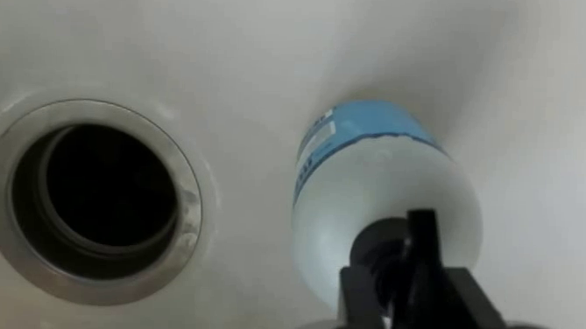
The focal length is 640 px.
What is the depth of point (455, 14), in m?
0.30
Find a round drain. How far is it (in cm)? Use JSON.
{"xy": [93, 202], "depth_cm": 35.1}
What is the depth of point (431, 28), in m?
0.30
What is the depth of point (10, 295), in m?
0.36
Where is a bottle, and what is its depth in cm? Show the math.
Location: (382, 177)
Edges: (290, 220), (457, 170)
Span in the image = √((457 − 290)² + (220 − 170)²) = 174 px
Actual span ≈ 5.9 cm
Depth = focal length × actual span / span in the image = 640 × 5.9 / 174 = 21.7 cm
